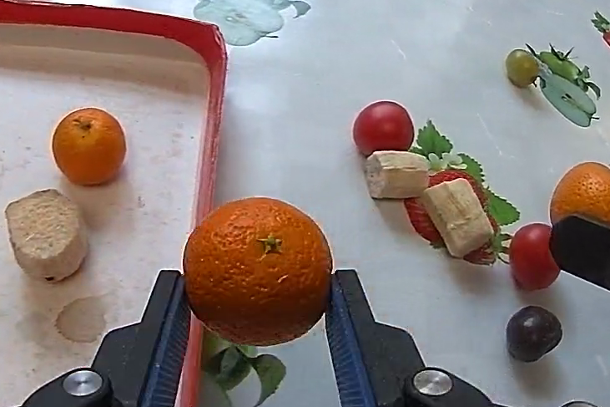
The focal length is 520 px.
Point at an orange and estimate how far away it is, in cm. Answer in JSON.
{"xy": [257, 271], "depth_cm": 10.7}
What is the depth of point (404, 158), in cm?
25.2
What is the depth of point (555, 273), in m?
0.226
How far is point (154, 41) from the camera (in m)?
0.292
